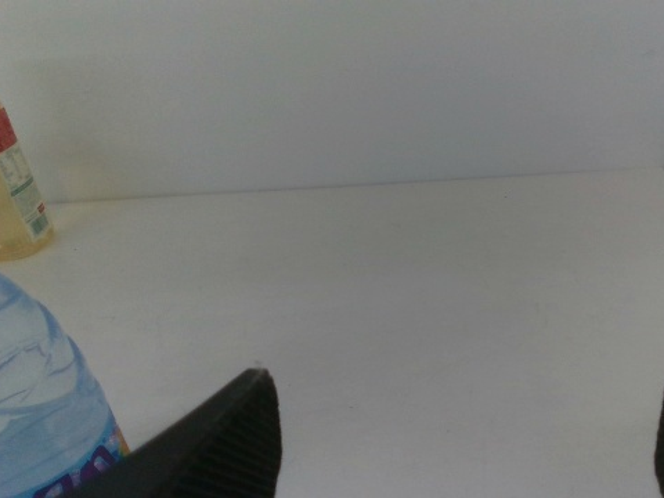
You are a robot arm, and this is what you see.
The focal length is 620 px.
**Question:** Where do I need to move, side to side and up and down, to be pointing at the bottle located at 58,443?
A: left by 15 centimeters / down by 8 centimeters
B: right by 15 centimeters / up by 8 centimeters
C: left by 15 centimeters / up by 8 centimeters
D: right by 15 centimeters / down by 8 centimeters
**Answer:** A: left by 15 centimeters / down by 8 centimeters

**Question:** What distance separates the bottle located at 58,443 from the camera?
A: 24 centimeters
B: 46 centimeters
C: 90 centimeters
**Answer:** A: 24 centimeters

